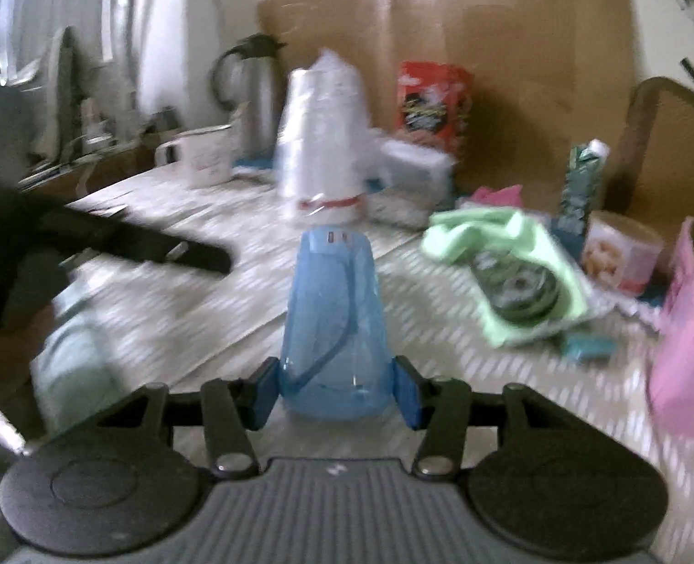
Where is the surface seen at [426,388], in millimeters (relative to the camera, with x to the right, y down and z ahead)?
(24, 31, 96)

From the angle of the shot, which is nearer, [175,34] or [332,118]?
[332,118]

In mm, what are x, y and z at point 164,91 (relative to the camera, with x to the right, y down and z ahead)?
(-516, -549, 765)

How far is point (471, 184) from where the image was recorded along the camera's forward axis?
52.4 cm

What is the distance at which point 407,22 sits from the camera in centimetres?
46.1

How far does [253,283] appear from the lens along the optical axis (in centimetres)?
24.3

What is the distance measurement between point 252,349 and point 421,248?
0.174 m

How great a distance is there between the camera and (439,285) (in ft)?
0.795

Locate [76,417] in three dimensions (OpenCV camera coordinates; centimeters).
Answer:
(-14.8, 7.5, 13.3)

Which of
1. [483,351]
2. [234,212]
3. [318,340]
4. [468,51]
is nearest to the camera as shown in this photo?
[318,340]

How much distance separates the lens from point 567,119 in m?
0.380

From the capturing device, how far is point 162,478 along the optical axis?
1.82 inches

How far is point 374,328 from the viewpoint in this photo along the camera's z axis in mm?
140

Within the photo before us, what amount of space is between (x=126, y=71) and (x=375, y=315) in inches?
50.26

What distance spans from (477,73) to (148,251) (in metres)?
0.531

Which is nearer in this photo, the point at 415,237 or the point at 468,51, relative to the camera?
the point at 415,237

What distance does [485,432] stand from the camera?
0.130 metres

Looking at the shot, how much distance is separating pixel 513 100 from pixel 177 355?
1.751ft

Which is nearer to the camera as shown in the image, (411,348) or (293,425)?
(293,425)

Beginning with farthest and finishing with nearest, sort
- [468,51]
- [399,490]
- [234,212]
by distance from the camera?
[468,51] > [234,212] > [399,490]

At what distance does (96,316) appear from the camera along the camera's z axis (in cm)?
20.7

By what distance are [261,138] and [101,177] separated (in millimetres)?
430

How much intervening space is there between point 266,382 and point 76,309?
0.216 m
